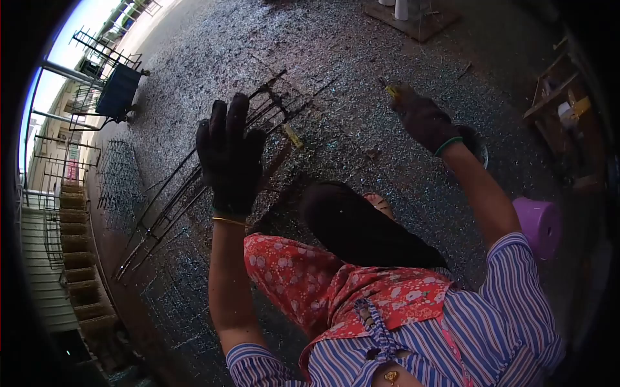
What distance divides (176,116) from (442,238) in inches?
69.78

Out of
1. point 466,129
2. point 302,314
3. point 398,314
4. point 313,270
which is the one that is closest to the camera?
point 398,314

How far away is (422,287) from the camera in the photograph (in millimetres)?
208

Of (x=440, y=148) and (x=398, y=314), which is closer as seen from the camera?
(x=398, y=314)

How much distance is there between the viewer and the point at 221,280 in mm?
249

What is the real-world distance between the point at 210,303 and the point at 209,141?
9.62 inches

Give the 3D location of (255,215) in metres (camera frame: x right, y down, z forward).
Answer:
(-0.276, 0.097, 0.881)

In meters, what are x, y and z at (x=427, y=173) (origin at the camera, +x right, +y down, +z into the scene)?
(0.453, -0.084, 0.712)

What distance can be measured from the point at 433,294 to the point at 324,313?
276mm

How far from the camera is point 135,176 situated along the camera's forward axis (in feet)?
3.81

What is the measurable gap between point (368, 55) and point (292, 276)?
1.01 metres

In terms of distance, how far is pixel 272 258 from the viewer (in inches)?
16.91

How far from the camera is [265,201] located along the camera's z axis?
2.802 ft

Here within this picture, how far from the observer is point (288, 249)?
447 millimetres

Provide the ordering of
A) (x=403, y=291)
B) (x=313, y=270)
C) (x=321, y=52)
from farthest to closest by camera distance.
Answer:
(x=321, y=52) → (x=313, y=270) → (x=403, y=291)

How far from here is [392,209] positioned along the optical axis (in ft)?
2.43

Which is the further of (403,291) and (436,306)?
(403,291)

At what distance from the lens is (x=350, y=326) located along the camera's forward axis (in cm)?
21.9

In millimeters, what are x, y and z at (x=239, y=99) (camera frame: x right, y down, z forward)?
(-100, -125, 224)

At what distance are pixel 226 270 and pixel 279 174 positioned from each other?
639 millimetres

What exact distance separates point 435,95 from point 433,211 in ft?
1.76

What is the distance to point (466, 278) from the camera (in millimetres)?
639

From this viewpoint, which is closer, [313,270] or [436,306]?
[436,306]
